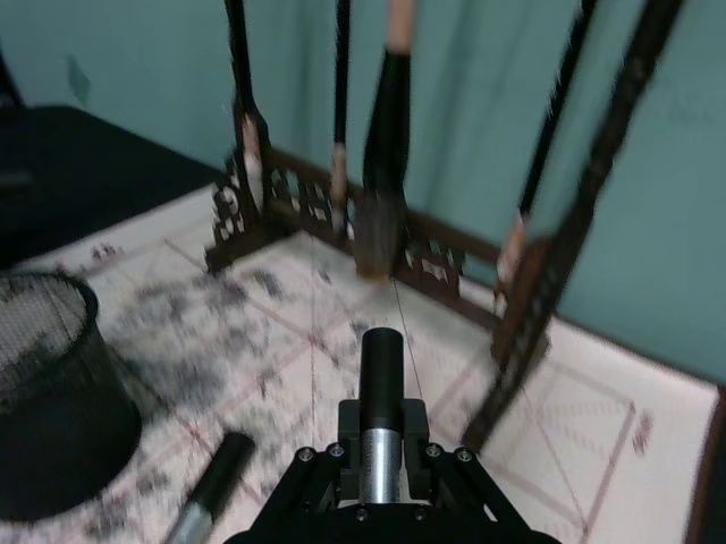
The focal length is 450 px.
<question>distance camera the black-and-silver cylinder at pixel column 381, row 414
Tell me briefly.</question>
<answer>Around 0.157 m.</answer>
<question>Between the spot at pixel column 114, row 300 and the spot at pixel column 196, row 472, which is nearer the lens? Tell me briefly.</question>
<answer>Should be the spot at pixel column 196, row 472.</answer>
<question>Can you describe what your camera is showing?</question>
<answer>Your gripper holds a black and silver cylinder above a stained white mat, with a similar cylinder and a black mesh container to the left and a carved wooden stand of hanging brushes behind, against a greenish wall.</answer>
<question>Work out how far the spot at pixel column 698, row 27 is from the camera's viewpoint. Tell me briefly.</question>
<answer>Close to 0.242 m.</answer>
<question>How far away does the spot at pixel column 454, row 288 sit from the point where this was shot? Tell me briefly.</question>
<answer>Somewhere near 0.277 m.</answer>
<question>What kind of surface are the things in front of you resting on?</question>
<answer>A white, stained mat with reddish lines</answer>
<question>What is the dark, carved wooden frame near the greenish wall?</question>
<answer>It is a stand with brushes hanging from it.</answer>
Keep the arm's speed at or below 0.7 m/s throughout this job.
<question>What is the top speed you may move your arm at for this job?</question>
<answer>The arm may move at up to 0.7 m/s.</answer>
